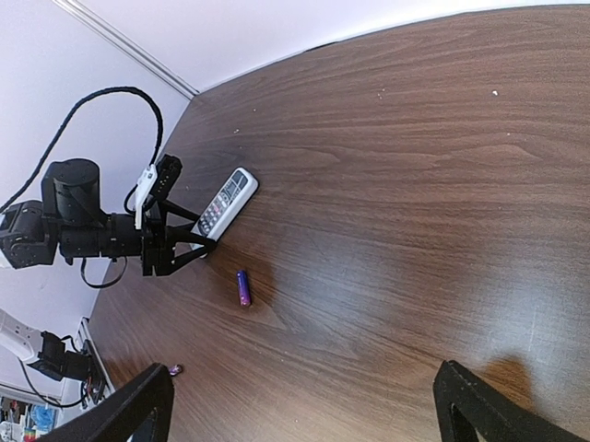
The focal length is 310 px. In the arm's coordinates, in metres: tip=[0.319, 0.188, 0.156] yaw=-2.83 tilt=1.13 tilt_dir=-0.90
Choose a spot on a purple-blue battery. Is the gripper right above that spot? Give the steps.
Purple-blue battery: pixel (242, 278)
Where the gripper would land: (427, 385)
Offset right in the picture ~ -0.184 m
Offset up in the picture ~ 0.133 m
Picture right, in the arm's axes = (cos(yaw), sin(yaw)) = (cos(-2.83), sin(-2.83)) = (-0.952, -0.307)
Picture up, in the arm's axes = (-sin(yaw), cos(yaw)) = (0.307, -0.952)
Move = offset right * picture right + offset up * picture up = -0.184 * (-0.952, -0.307) + 0.133 * (0.307, -0.952) = (0.216, -0.070) m
New position = tip + move = (0.319, 0.188) + (0.216, -0.070) = (0.535, 0.118) m
Distance to move = sqrt(0.216**2 + (-0.070)**2) = 0.227 m
Lined up (within 0.02 m)? 0.227 >= 0.02, so no
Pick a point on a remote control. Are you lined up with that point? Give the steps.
Remote control: pixel (238, 189)
Where the gripper would land: (427, 385)
Offset right in the picture ~ -0.193 m
Offset up in the picture ~ 0.258 m
Picture right, in the arm's axes = (cos(yaw), sin(yaw)) = (cos(-2.83), sin(-2.83)) = (-0.952, -0.307)
Picture up, in the arm's axes = (-sin(yaw), cos(yaw)) = (0.307, -0.952)
Move = offset right * picture right + offset up * picture up = -0.193 * (-0.952, -0.307) + 0.258 * (0.307, -0.952) = (0.263, -0.186) m
New position = tip + move = (0.319, 0.188) + (0.263, -0.186) = (0.582, 0.002) m
Distance to move = sqrt(0.263**2 + (-0.186)**2) = 0.322 m
Lined up (within 0.02 m)? 0.322 >= 0.02, so no
